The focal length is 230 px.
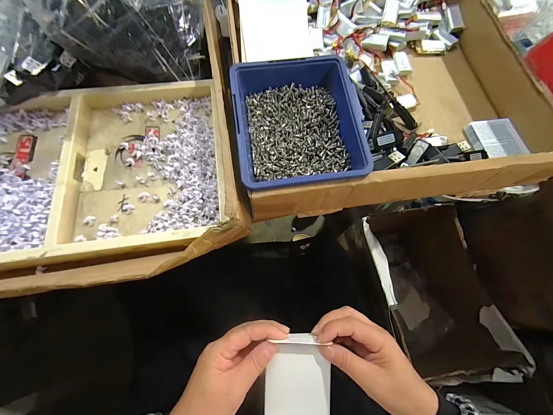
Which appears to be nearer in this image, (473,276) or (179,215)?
(179,215)

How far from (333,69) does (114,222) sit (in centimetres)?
28.4

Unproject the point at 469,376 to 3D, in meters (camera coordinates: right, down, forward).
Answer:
(0.447, 0.391, 0.539)

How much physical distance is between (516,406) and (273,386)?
2.944 ft

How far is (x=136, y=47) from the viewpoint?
25.0 cm

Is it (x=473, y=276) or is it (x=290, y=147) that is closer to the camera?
(x=290, y=147)

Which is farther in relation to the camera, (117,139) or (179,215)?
(117,139)

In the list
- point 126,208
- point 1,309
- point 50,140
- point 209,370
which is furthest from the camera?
point 1,309

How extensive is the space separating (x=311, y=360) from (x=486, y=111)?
39.6cm

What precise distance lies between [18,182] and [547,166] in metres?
0.551

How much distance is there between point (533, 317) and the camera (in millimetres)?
540

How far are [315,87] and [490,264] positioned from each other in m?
0.725

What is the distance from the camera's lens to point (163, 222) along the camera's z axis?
0.771ft

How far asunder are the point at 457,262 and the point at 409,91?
0.547 meters

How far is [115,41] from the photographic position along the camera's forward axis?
24.5 cm

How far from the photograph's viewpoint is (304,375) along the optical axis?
251mm

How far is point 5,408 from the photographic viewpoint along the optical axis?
340 mm

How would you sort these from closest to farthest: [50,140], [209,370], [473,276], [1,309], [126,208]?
1. [209,370]
2. [126,208]
3. [50,140]
4. [473,276]
5. [1,309]

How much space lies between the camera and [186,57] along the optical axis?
0.272 meters

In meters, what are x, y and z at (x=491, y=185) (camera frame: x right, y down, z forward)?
(0.241, -0.024, 0.261)

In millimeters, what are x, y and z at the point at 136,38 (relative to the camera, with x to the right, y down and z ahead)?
(-148, -178, 245)

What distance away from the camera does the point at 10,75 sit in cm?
24.0

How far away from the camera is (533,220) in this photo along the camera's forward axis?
1.722 feet
